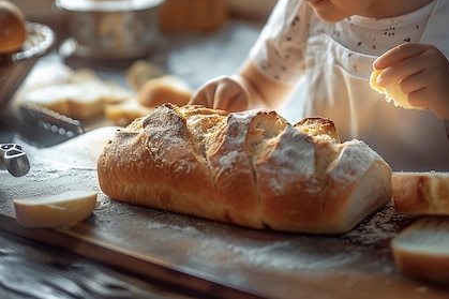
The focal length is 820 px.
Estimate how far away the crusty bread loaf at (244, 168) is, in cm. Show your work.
Edges: (99, 155), (392, 187)
Physical span: about 32.9 cm
Span in the image = sqrt((392 - 99)^2 + (187 - 155)^2) = 295 px
Depth = focal length * physical span / span in the image = 820 * 32.9 / 295 = 91.5 cm
